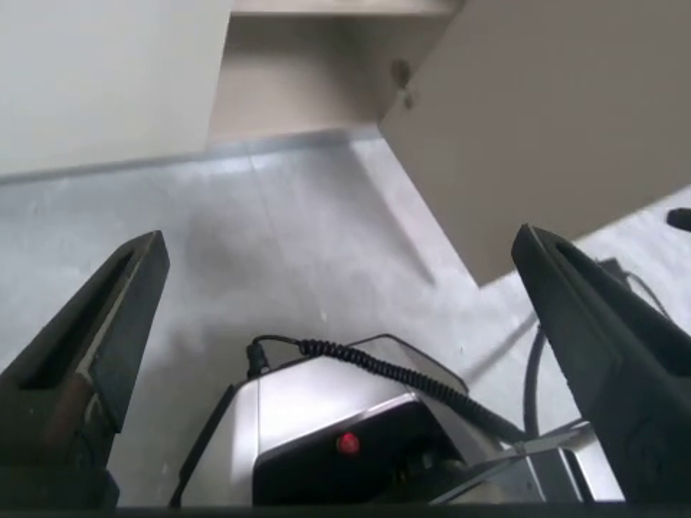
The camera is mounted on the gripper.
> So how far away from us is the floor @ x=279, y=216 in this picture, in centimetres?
roughly 95.9 centimetres
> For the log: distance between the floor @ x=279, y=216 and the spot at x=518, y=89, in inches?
roughly 19.6 inches
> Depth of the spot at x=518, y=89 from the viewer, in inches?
roughly 26.2 inches
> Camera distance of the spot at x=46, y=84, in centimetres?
roughly 54.7 centimetres
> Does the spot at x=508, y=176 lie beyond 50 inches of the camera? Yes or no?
no
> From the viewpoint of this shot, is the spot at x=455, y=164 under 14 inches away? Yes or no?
no
